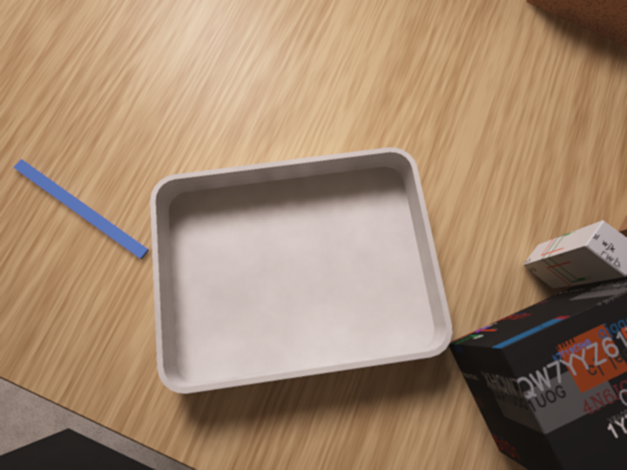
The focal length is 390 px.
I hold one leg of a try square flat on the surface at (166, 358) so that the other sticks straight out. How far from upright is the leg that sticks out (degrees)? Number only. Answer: 89
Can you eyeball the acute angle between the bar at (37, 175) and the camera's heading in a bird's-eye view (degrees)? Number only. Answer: 58
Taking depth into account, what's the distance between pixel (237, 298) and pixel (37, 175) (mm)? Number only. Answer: 223
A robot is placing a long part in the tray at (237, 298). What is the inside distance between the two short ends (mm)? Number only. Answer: 219
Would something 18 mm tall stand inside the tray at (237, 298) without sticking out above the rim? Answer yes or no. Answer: yes
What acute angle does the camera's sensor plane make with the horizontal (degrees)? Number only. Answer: 14
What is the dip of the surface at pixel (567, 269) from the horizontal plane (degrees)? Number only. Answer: 90
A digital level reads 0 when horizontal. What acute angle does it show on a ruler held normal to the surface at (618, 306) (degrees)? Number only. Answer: 90
